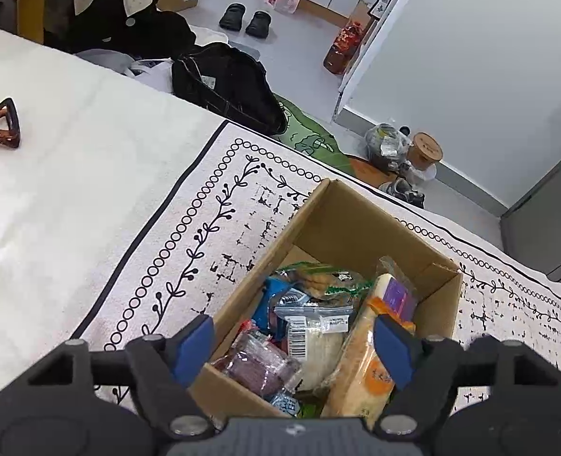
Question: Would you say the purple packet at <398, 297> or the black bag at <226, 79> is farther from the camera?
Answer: the black bag

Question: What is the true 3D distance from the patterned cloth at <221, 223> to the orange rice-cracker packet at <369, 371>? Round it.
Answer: 8in

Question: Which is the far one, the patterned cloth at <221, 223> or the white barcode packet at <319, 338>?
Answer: the patterned cloth

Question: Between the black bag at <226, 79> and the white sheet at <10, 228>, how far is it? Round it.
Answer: 30in

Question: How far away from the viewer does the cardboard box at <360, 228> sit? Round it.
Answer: 12in

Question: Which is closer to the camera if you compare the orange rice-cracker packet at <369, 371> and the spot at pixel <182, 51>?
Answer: the orange rice-cracker packet at <369, 371>

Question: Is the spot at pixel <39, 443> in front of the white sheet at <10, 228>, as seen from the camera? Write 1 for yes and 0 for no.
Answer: 1

